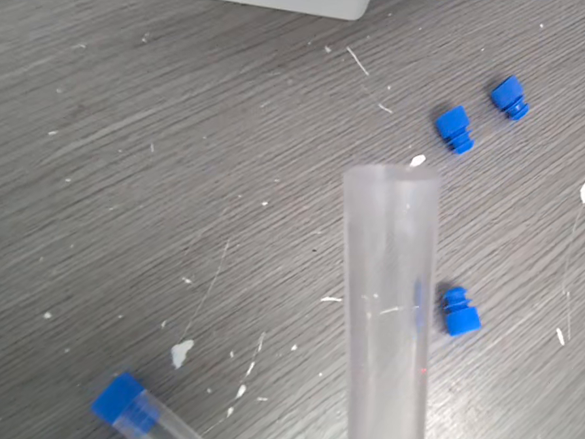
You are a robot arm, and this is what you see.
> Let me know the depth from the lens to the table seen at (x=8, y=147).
Depth: 198 mm.
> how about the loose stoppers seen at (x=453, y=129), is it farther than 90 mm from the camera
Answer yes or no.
yes
